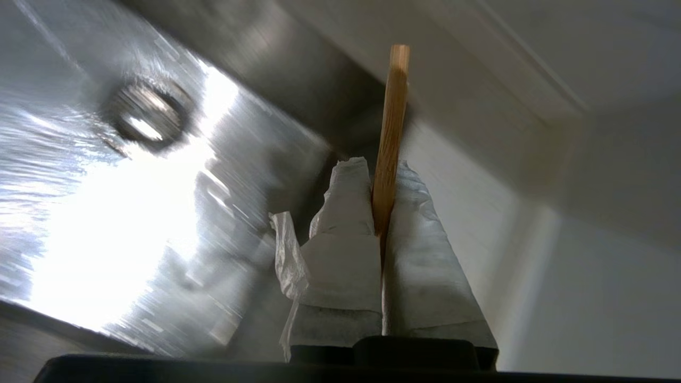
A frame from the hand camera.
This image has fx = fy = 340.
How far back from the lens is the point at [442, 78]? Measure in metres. 0.368 metres
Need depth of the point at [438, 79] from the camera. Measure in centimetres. 36.6 centimetres
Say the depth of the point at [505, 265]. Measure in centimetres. 37.9 centimetres
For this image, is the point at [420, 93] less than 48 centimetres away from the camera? yes
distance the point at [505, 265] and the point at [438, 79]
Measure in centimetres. 21.7 centimetres
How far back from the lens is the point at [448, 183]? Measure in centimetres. 36.2 centimetres
